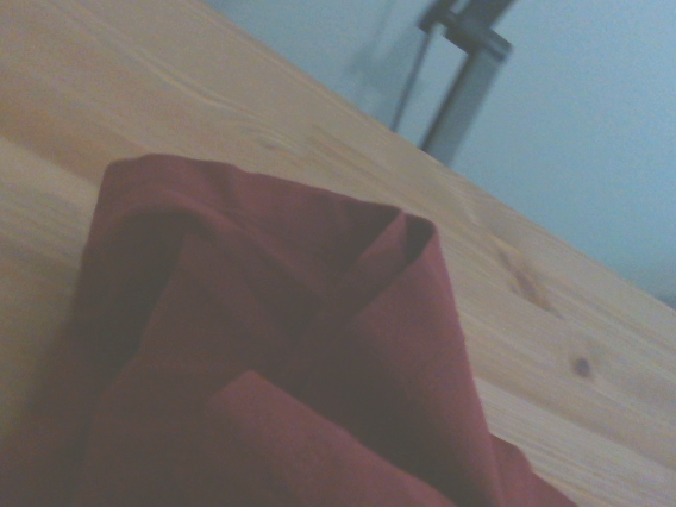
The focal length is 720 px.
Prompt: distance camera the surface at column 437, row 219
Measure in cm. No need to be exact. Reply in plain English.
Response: It's 46 centimetres away.

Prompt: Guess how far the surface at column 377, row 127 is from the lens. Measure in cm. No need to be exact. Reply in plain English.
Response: Approximately 47 centimetres.

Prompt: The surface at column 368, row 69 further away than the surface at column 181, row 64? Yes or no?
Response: yes

